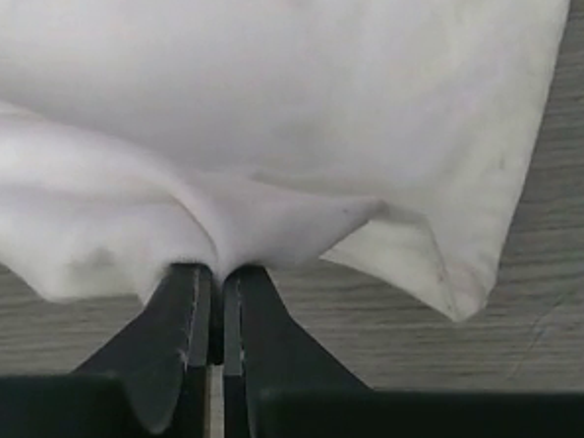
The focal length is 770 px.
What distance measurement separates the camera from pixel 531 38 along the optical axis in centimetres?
25.6

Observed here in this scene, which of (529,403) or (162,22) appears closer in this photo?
(529,403)

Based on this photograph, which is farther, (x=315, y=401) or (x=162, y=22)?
(x=162, y=22)

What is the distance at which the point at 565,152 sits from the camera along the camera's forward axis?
0.26 meters

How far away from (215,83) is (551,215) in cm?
12.6

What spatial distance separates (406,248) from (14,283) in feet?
0.52

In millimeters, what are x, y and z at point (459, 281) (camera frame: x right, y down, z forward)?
(53, 20, 252)

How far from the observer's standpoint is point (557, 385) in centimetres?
25.7

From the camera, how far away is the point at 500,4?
0.850 feet

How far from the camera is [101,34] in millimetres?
293

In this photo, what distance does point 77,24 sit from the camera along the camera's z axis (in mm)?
296

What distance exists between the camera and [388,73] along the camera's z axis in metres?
0.27

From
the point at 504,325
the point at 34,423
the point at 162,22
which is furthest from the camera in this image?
the point at 162,22

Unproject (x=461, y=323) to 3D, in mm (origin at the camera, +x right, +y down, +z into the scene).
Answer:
(56, 35, 265)

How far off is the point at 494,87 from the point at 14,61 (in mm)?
186

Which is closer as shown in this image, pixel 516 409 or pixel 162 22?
pixel 516 409

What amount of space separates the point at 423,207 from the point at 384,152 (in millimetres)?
24

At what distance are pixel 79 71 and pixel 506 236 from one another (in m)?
0.17

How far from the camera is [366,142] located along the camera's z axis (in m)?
0.27

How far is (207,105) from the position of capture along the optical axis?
28.4cm

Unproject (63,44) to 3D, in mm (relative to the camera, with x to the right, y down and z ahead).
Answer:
(-91, -70, 297)

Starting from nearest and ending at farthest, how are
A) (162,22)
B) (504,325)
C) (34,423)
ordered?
1. (34,423)
2. (504,325)
3. (162,22)
